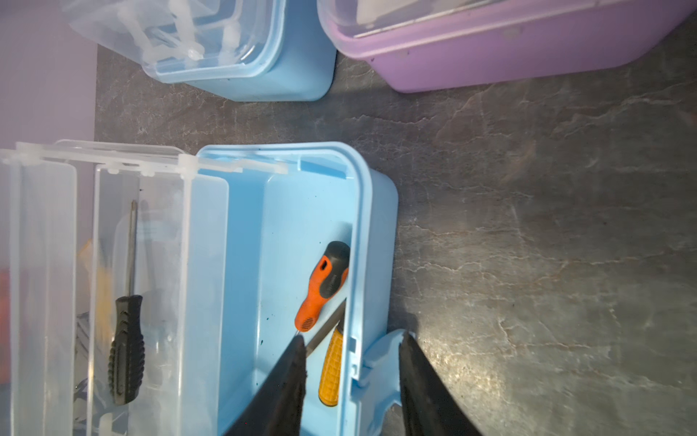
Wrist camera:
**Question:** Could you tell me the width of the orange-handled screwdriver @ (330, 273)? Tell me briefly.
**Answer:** Roughly 0.021 metres.

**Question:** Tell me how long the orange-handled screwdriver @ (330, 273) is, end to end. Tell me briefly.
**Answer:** Somewhere around 0.079 metres.

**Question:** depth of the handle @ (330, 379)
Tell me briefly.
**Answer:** 0.188 metres, roughly.

